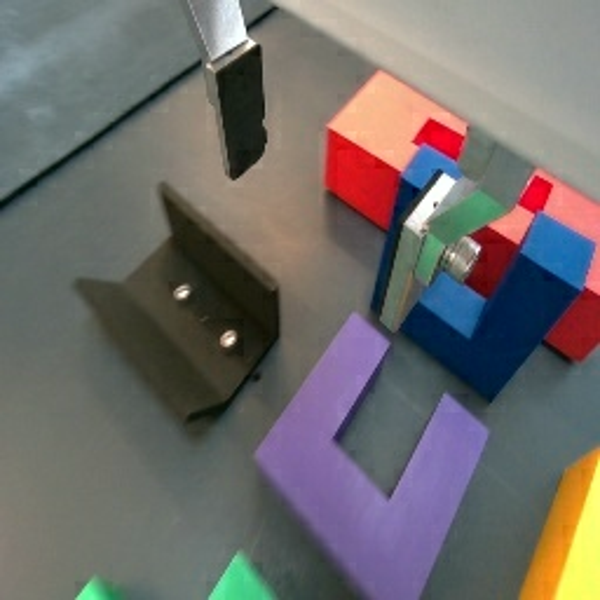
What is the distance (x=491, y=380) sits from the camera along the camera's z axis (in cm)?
24.4

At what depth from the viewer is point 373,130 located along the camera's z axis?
12.02 inches

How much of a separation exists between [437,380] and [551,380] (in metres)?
0.084

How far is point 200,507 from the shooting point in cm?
22.5

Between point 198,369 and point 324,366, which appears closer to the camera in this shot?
point 324,366

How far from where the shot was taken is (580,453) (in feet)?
0.789

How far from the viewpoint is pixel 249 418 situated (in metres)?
0.251

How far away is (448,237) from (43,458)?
0.264 metres

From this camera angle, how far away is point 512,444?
243 millimetres

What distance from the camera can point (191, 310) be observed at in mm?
281

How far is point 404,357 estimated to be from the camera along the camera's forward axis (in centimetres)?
27.2

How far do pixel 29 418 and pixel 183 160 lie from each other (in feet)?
0.714

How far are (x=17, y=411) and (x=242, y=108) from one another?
9.15 inches

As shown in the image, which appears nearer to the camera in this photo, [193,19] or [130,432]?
[193,19]

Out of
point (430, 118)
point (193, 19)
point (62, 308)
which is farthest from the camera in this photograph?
point (430, 118)

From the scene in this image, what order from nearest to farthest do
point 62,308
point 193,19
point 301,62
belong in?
point 193,19 < point 62,308 < point 301,62

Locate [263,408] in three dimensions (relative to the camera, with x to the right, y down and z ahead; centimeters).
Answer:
(-2.1, 5.7, 25.4)

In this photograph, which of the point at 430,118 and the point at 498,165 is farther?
the point at 430,118

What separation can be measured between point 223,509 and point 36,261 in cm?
23.3

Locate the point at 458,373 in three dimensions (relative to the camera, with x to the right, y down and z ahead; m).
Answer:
(0.118, 0.040, 0.262)

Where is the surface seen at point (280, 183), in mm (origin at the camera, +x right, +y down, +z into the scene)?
(-13, -84, 355)

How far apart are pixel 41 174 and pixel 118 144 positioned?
75 millimetres

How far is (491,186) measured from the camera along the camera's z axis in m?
0.094
